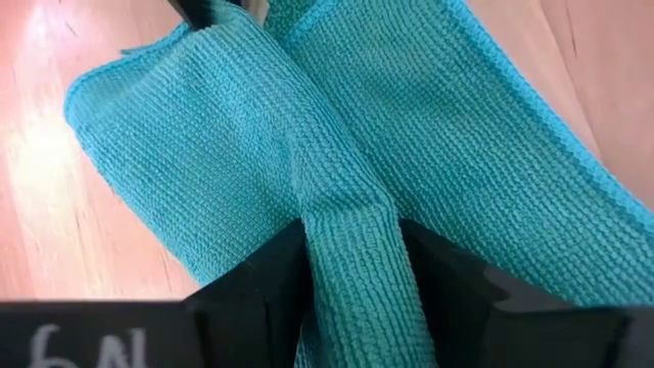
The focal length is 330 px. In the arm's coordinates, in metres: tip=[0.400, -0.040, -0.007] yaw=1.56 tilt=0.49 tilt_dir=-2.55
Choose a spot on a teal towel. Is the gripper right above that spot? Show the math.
Teal towel: at (355, 123)
Where the gripper would land: (356, 241)
Offset right in the picture ~ 0.000 m
Offset up in the picture ~ 0.039 m
Picture right, in the arm's axes = (cos(yaw), sin(yaw)) = (cos(1.56), sin(1.56)) = (0.011, 1.000)
Picture up, in the arm's axes = (-sin(yaw), cos(yaw)) = (-1.000, 0.011)
Move = offset right * picture right + offset up * picture up = 0.000 * (0.011, 1.000) + 0.039 * (-1.000, 0.011) = (-0.039, 0.000) m
Target = tip + move = (0.400, -0.040) + (-0.039, 0.000) = (0.361, -0.040) m
Distance to move = sqrt((-0.039)**2 + 0.000**2) = 0.039 m
Lined up (within 0.02 m)? 0.039 >= 0.02, so no
